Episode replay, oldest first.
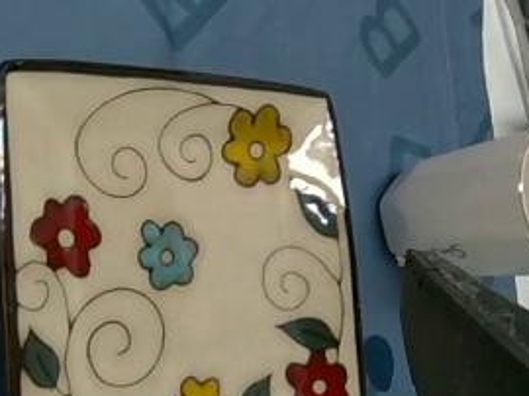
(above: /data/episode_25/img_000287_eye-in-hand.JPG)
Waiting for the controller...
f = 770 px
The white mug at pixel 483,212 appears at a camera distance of 439 mm.
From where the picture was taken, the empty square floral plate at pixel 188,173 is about 406 mm away.
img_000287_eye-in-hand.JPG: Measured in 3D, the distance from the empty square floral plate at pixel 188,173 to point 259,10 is 121 mm.
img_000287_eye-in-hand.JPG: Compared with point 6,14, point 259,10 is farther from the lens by 105 mm.
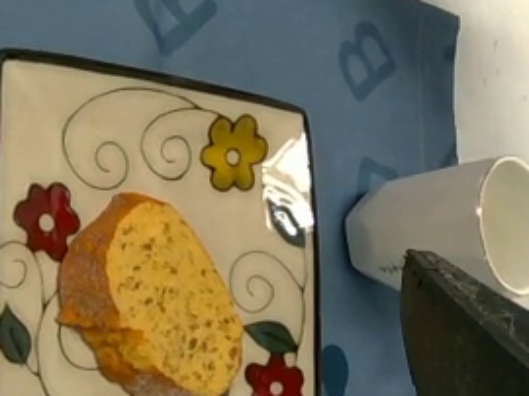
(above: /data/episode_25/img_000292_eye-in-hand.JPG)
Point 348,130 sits 545 mm from the camera.
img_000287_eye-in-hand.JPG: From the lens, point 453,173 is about 461 mm away.
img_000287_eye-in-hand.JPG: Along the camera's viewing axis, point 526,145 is 431 mm out.
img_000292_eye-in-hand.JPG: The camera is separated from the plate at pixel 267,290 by 461 mm.
